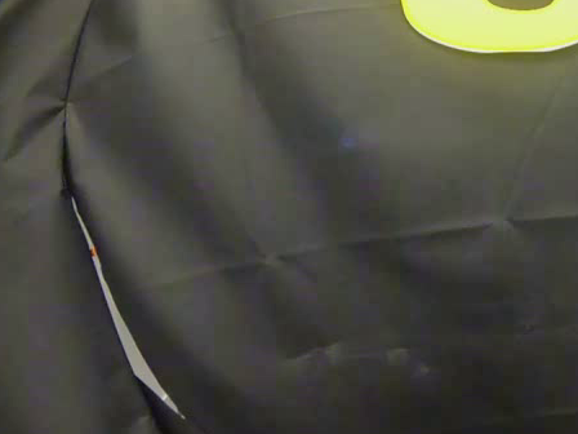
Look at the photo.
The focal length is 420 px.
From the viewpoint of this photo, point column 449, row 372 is 0.56 metres away.
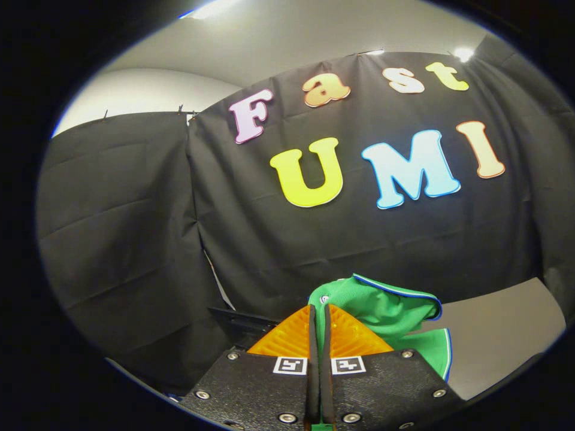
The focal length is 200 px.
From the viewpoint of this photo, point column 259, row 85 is 0.90 metres away.
